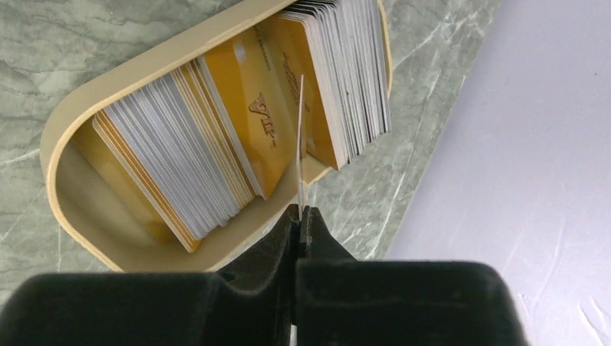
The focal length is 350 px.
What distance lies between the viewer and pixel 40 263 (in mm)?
170

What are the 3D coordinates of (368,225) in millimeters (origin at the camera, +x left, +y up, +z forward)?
(-66, -55, 358)

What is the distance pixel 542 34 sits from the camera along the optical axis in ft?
1.273

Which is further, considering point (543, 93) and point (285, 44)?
point (543, 93)

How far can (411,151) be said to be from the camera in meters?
0.361

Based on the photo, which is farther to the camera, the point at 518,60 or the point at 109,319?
the point at 518,60

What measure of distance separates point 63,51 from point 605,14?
18.94 inches

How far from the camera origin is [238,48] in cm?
18.4

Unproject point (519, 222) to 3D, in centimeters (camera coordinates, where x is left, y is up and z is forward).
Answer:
(-23.6, -5.5, 37.0)

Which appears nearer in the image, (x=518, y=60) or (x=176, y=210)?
(x=176, y=210)

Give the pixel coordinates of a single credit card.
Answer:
[300, 140]

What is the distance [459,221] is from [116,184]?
37.6cm

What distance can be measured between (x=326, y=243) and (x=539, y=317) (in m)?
0.359

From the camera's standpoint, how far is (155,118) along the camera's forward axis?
0.519 ft

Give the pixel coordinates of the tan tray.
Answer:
(165, 63)

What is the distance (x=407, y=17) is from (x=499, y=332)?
11.55 inches

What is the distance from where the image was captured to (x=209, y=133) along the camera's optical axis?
183 mm

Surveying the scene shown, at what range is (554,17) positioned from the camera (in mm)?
383

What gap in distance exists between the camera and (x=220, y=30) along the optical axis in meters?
0.148
